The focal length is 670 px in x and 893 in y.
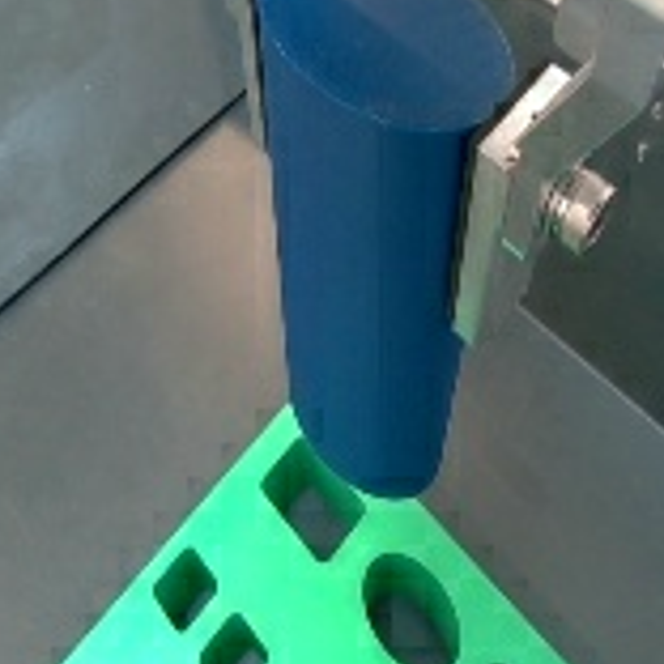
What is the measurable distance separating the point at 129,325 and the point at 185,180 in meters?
0.114

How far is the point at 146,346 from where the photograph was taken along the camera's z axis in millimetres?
485

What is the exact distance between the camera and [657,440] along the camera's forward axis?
0.422m

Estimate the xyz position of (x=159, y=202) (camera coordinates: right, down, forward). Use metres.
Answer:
(-0.141, -0.080, 0.548)

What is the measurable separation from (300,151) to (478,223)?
0.035 m

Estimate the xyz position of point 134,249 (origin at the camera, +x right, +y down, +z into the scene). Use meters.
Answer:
(-0.156, -0.049, 0.528)

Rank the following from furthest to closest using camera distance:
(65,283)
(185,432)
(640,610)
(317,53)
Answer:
(65,283), (185,432), (640,610), (317,53)

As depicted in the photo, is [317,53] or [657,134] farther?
[657,134]

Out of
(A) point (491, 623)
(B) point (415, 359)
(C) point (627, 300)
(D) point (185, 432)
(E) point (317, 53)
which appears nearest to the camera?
(E) point (317, 53)

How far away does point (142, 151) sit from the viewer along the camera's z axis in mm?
557

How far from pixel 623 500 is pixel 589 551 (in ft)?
0.116

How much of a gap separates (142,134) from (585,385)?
37.9cm

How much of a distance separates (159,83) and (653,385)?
0.421m

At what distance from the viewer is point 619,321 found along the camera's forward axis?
417 mm

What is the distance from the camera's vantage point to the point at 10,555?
42.0cm

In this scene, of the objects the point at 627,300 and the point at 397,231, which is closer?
the point at 397,231

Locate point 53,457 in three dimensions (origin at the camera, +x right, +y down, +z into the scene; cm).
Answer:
(-18.8, 6.4, 44.9)

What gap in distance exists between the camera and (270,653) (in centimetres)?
33.2

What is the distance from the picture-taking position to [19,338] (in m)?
0.497

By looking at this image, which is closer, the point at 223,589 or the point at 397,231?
the point at 397,231

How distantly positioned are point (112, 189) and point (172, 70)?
9.4 cm

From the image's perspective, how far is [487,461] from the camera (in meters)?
0.425

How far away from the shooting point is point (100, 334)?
1.618ft
